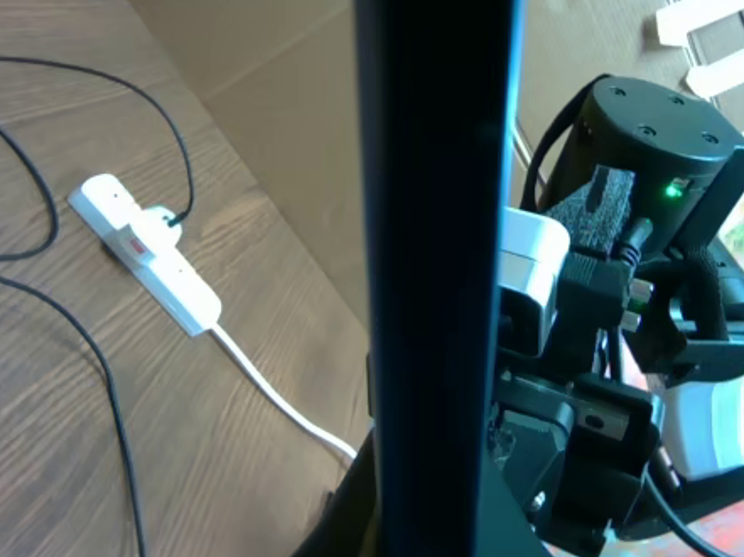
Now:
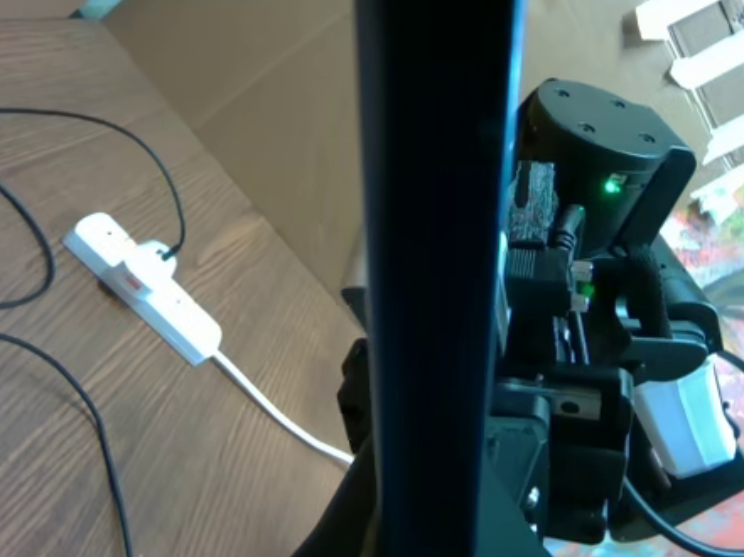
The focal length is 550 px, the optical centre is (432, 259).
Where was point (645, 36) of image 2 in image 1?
[664, 41]
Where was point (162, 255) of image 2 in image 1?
[168, 222]
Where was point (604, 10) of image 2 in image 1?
[625, 12]
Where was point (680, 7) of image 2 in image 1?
[701, 14]
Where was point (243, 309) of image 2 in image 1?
[243, 285]
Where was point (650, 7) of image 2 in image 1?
[670, 12]
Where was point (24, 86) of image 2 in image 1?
[38, 41]
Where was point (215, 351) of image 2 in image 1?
[213, 325]
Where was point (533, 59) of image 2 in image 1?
[549, 59]
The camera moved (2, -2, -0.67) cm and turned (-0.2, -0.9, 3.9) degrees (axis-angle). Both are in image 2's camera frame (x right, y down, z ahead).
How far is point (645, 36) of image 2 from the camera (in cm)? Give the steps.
In image 1: (664, 41)
Lens distortion: small
Without the rotation = (664, 41) rotated by (0.2, 0.9, -3.9) degrees = (659, 22)
Disparity in x = 659 - 645 = 14 px
Pixels from centre = 659 - 432 = 227 px
Depth = (focal length × move right - pixels from centre × move ahead) / disparity = (550 × 2 - 227 × (-0.67)) / 14 = (1100 - (-152.09)) / 14 = 1252.09 / 14 = 89.4 cm
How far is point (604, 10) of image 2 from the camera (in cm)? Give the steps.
In image 1: (625, 12)
Lens distortion: small
Without the rotation = (625, 12) rotated by (0.2, 0.9, -3.9) degrees = (618, -5)
Disparity in y = -5 - 10 = -15 px
Pixels from centre = -5 - 259 = -264 px
Depth = (focal length × move down - pixels from centre × move ahead) / disparity = (550 × (-2) - (-264) × (-0.67)) / (-15) = (-1100 - 176.88) / (-15) = -1276.88 / (-15) = 85.1 cm
